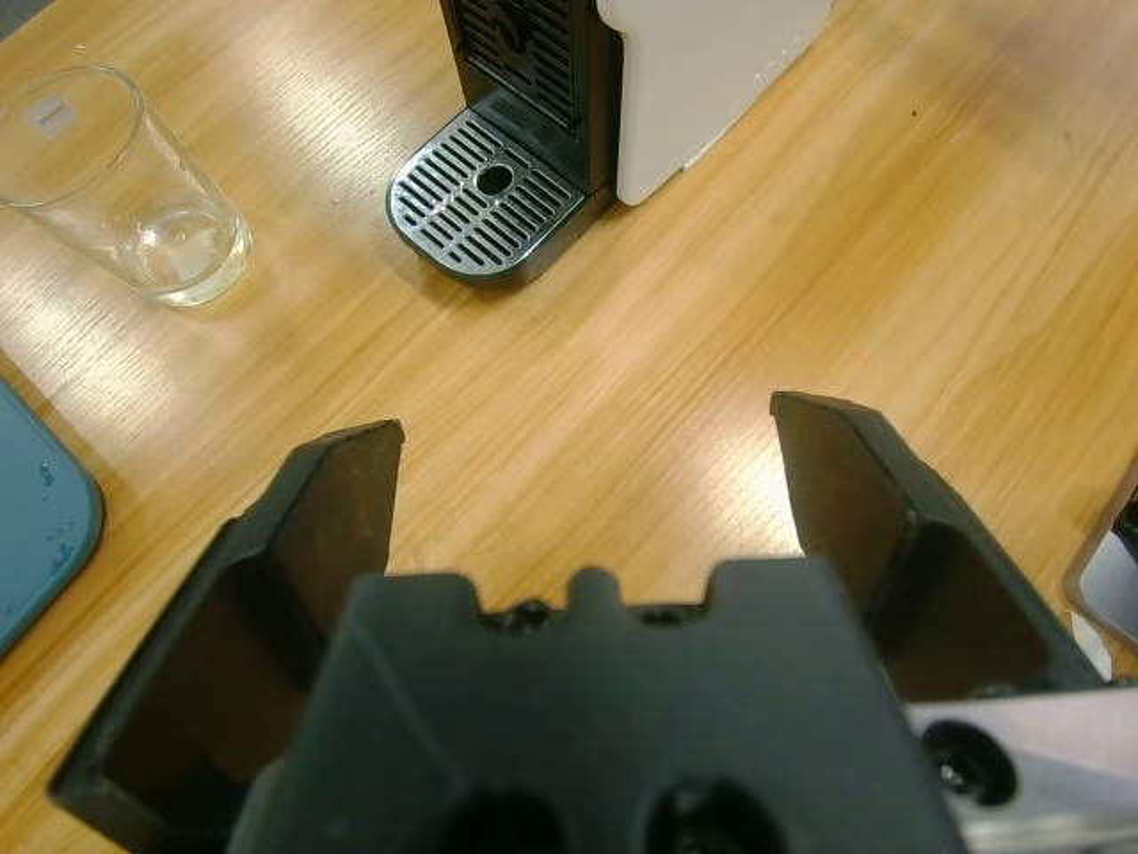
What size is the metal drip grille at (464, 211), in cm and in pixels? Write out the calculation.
Physical size ≈ 7.2 cm
Opposite edges: (425, 253), (524, 151)
Size in pixels = √((524 − 425)² + (253 − 151)²) = 142 px
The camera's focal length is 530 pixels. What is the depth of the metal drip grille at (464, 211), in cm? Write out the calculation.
Depth = focal length × physical size ÷ size in pixels = 530 × 7.2 ÷ 142 = 26.9 cm
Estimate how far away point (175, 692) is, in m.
0.06
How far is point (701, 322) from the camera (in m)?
0.27
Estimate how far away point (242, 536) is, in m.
0.08
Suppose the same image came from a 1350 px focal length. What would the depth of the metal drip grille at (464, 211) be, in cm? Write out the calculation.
Depth = focal length × physical size ÷ size in pixels = 1350 × 7.2 ÷ 142 = 68.5 cm
